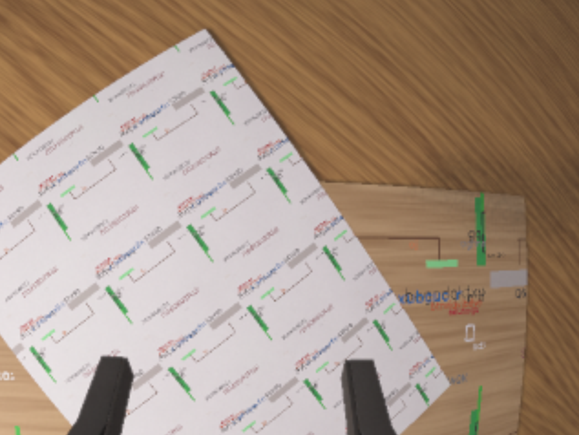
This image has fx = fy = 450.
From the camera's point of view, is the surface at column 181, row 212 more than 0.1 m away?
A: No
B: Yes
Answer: B
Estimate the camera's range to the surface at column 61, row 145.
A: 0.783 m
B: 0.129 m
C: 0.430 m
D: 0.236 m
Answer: D
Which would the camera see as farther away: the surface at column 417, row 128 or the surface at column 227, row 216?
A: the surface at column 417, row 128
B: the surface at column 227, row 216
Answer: A
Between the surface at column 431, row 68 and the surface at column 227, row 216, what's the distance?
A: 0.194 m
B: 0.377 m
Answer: A
